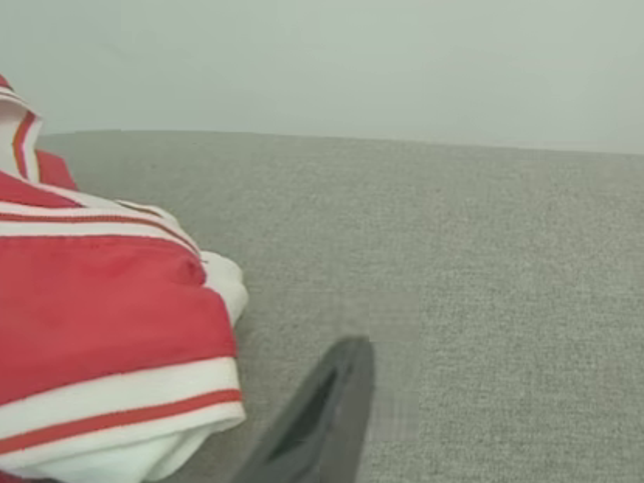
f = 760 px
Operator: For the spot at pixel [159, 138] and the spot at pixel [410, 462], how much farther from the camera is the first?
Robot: About 27.5 cm
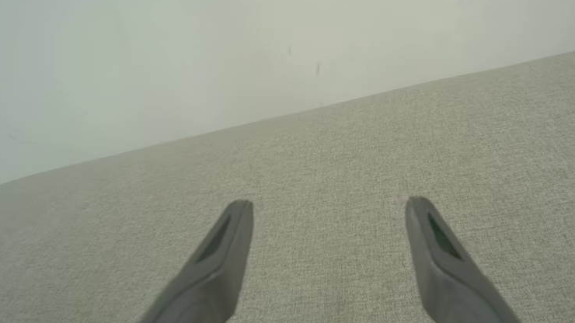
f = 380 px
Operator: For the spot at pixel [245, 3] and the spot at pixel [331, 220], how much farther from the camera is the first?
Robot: About 33.5 cm
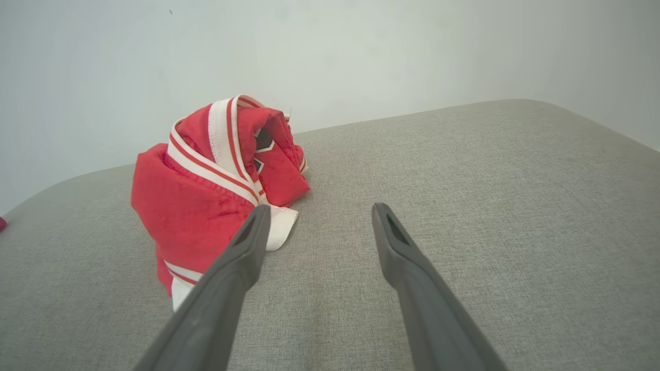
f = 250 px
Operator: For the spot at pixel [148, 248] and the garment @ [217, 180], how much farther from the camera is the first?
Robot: About 6.2 cm
